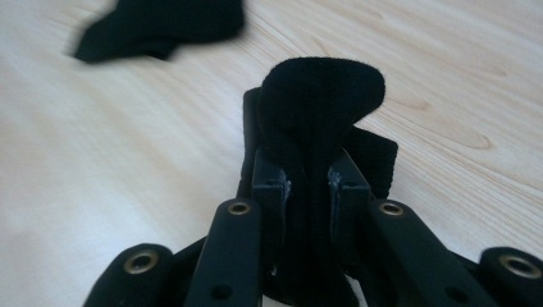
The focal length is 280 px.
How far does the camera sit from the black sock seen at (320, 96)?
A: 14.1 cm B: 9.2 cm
B
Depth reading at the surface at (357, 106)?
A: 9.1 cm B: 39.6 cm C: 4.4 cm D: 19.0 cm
A
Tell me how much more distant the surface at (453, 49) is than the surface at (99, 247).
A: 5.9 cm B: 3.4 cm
A
